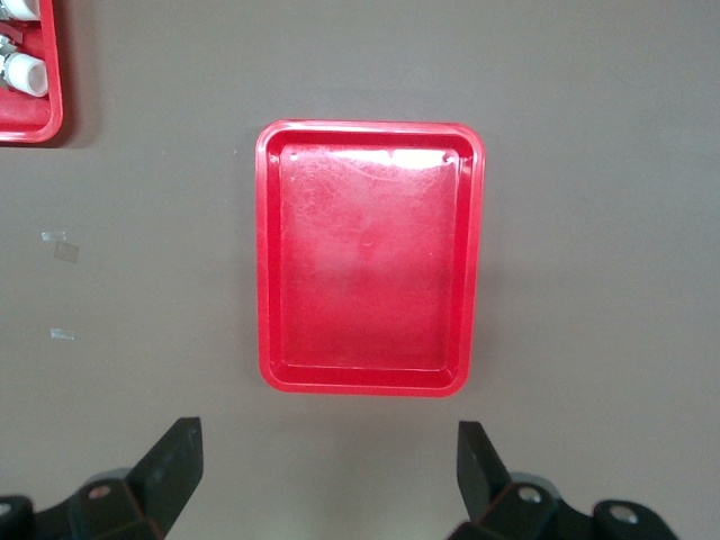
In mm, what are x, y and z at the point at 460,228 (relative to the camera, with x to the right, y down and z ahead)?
(119, -52, 533)

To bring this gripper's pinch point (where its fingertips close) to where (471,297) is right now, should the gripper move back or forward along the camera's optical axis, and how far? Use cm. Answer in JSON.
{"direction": "forward", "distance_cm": 36.5}

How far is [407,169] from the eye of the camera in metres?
0.530

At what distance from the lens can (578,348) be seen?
565 millimetres

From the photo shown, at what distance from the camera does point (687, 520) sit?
604 mm

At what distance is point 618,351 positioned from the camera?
56.5cm

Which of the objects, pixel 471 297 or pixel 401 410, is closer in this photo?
pixel 471 297

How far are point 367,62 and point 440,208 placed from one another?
194 millimetres

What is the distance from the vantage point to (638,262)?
544mm

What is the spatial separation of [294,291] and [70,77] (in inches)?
14.74

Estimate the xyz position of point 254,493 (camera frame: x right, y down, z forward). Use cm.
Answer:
(-15.3, 31.5, 61.4)

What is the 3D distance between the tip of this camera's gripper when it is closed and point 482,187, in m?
0.405

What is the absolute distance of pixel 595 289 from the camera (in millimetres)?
551

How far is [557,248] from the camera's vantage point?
21.39 inches

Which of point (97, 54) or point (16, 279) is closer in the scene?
point (97, 54)

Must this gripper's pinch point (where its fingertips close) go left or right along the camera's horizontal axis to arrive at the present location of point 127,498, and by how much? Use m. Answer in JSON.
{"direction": "left", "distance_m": 0.048}

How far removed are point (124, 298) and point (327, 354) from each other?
0.277 m

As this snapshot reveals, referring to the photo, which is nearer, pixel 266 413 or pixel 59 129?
pixel 59 129

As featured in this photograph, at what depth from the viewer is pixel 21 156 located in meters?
0.539

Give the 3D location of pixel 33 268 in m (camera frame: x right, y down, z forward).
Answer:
(-0.431, -0.005, 0.564)

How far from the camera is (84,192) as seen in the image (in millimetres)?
545

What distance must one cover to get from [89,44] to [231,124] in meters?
0.191

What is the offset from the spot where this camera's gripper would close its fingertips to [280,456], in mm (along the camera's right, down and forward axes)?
(-103, 197, 439)

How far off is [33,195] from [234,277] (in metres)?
0.274

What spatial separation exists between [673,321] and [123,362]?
72.7cm
